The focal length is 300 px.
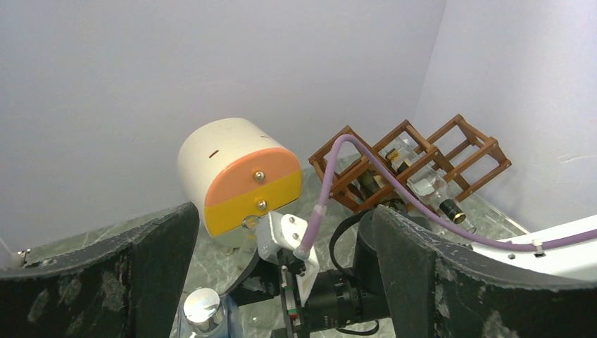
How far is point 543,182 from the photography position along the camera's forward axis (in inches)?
29.90

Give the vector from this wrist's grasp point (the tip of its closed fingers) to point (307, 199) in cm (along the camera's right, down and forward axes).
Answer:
(3.3, 6.2, 69.5)

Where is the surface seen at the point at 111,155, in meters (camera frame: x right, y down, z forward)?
(-0.413, -0.035, 0.669)

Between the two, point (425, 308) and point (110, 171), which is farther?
point (110, 171)

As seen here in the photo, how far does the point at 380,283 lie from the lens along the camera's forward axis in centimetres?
27.9

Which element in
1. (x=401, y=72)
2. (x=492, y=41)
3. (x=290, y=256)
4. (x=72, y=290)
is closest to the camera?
(x=72, y=290)

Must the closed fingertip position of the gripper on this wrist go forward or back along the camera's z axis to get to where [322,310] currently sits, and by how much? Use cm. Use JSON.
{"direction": "forward", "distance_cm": 14.2}

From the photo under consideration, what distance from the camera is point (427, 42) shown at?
0.913 metres

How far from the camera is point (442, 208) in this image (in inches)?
24.67

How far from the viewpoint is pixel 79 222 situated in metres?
0.716

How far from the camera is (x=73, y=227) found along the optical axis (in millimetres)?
717

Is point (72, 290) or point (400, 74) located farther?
point (400, 74)

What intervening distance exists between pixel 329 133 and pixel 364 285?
26.84 inches

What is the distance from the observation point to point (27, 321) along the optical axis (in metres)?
0.057

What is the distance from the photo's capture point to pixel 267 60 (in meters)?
0.715

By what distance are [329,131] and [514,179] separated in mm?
528

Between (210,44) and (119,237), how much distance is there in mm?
627

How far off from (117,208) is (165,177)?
13.7 cm

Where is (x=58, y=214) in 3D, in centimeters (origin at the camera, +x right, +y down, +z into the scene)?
(-54.5, 9.9, 68.5)

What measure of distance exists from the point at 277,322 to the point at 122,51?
593mm

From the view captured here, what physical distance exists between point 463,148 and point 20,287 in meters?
0.929

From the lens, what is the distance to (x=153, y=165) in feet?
2.384

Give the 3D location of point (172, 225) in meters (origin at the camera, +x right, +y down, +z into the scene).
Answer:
(-0.048, 0.021, 0.117)

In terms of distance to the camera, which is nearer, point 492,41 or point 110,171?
point 110,171

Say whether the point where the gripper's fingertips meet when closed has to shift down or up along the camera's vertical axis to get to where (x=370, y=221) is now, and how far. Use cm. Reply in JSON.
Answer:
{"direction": "down", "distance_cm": 2.8}

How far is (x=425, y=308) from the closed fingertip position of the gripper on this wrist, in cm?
7.9

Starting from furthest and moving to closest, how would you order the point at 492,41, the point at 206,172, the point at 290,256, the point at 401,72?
the point at 401,72, the point at 492,41, the point at 206,172, the point at 290,256
